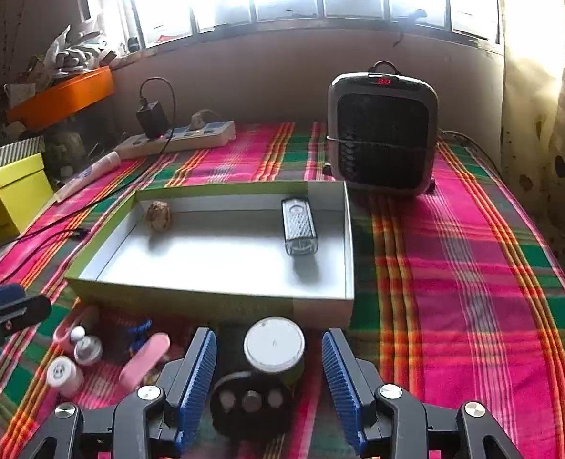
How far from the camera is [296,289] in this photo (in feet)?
0.73

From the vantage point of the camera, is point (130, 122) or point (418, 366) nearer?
point (418, 366)

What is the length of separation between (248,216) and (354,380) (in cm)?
24.1

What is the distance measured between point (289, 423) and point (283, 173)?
30.2cm

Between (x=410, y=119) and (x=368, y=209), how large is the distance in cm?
10.5

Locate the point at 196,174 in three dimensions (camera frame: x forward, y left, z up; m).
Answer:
(0.404, 0.122, 0.080)

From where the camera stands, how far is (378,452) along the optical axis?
0.06m

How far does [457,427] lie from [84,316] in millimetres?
254

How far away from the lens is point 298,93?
575 millimetres

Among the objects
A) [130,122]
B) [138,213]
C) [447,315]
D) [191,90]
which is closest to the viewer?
[447,315]

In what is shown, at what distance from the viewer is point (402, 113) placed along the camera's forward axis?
0.837ft

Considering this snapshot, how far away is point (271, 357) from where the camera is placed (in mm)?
147

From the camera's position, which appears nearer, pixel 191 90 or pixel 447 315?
pixel 447 315

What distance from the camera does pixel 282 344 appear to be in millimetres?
153

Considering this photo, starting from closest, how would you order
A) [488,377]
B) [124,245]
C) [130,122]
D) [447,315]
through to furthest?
1. [488,377]
2. [447,315]
3. [124,245]
4. [130,122]

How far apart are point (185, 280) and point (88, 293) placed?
0.295ft

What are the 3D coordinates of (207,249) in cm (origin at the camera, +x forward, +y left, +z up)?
(27.0, 7.1, -1.8)

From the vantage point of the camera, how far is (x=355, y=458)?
12.0 cm

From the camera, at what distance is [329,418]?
0.14 m

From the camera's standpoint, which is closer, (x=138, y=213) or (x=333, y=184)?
(x=333, y=184)

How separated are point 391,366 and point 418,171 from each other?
7.89 inches

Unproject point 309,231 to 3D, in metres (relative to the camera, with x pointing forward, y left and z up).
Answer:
(0.242, -0.022, -0.001)

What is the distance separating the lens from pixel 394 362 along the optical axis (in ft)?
0.54
